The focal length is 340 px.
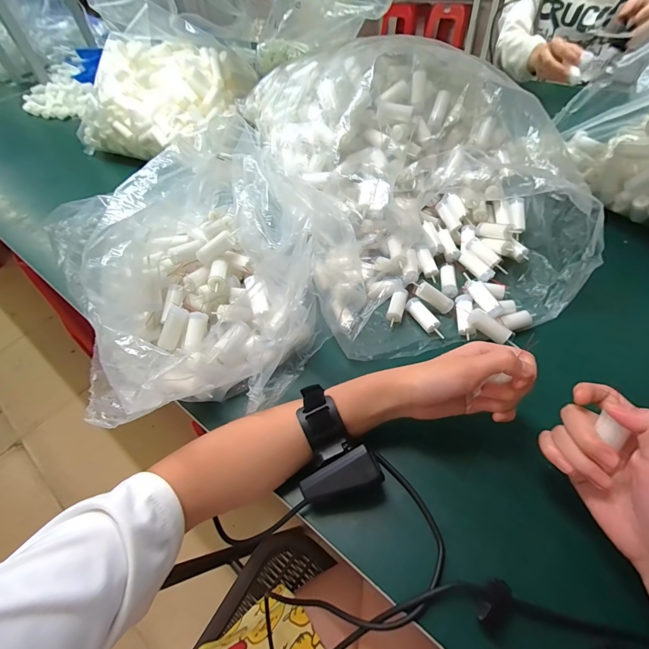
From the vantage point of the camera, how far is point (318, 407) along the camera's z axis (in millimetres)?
307

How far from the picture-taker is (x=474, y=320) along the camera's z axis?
400mm

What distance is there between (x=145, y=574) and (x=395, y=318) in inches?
13.78

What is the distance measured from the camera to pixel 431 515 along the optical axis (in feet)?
1.018

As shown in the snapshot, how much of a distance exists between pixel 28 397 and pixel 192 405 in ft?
4.580

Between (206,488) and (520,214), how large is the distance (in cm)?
53.3

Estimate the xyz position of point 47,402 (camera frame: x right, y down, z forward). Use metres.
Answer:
(-1.078, 0.302, 1.313)

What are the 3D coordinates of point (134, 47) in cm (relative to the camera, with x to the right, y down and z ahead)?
(-39.9, -58.1, 70.9)

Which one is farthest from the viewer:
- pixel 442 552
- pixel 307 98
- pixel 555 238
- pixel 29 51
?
pixel 29 51

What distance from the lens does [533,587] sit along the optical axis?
0.879 ft

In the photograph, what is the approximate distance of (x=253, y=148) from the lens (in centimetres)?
45.9

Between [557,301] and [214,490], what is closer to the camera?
[214,490]

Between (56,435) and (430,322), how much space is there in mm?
1461

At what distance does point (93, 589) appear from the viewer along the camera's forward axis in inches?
8.44

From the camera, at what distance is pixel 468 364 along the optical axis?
0.279 meters

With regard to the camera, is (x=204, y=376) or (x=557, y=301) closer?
(x=204, y=376)

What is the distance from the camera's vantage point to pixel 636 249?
1.631ft

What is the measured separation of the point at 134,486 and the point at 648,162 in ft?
2.328

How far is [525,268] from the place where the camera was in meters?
0.479

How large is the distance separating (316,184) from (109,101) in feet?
1.968

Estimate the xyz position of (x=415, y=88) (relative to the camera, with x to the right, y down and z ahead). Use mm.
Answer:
(136, -352, 505)

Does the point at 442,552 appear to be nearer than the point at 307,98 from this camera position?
Yes

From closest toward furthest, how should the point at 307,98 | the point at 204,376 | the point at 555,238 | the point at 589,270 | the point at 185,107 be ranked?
the point at 204,376 → the point at 589,270 → the point at 555,238 → the point at 307,98 → the point at 185,107
